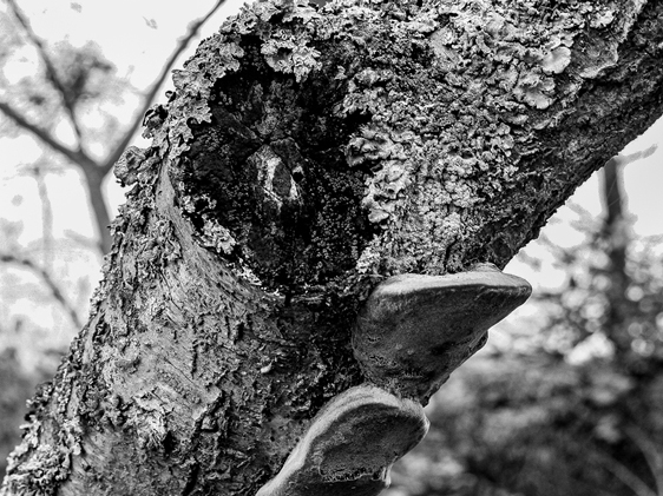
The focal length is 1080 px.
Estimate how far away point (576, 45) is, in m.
0.592
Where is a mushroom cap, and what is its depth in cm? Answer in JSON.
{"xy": [430, 324], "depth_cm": 56.5}
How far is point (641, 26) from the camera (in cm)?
59.1
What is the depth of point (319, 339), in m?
0.596
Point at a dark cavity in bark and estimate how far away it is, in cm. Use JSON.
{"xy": [281, 174], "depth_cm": 56.8}
